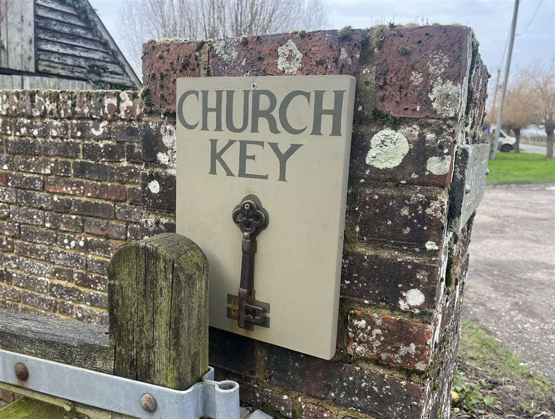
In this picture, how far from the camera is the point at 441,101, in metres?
0.72
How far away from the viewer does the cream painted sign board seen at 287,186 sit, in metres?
0.77
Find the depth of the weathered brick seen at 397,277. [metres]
0.77
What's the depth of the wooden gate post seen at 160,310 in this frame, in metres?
0.73
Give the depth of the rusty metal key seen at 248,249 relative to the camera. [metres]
0.79
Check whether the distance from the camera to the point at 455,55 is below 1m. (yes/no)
yes
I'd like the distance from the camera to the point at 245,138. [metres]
0.79
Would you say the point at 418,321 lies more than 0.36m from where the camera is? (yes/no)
yes
